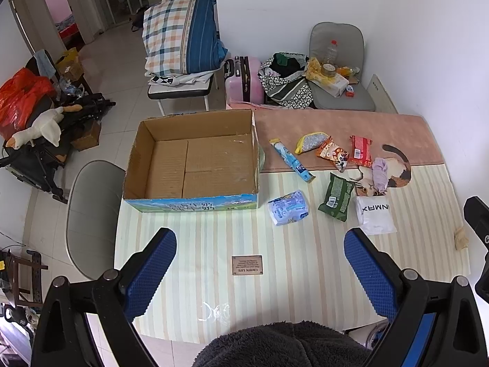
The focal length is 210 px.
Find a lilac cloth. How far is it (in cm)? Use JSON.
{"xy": [380, 173], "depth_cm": 55.8}
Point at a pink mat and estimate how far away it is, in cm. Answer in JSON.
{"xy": [344, 129], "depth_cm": 67.5}
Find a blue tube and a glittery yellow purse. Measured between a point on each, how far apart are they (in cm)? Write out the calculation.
Blue tube: at (291, 159), depth ≈ 58.9 cm
Glittery yellow purse: at (309, 141), depth ≈ 60.3 cm
Offset in the image plane ≈ 7.6 cm
Depth offset = 60.3 - 58.9 = 1.4 cm
Total distance = √(offset in the image plane² + depth offset²) = √(7.6² + 1.4²) = 7.7 cm
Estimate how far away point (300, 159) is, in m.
0.616
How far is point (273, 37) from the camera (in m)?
1.149
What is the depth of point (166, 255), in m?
0.097
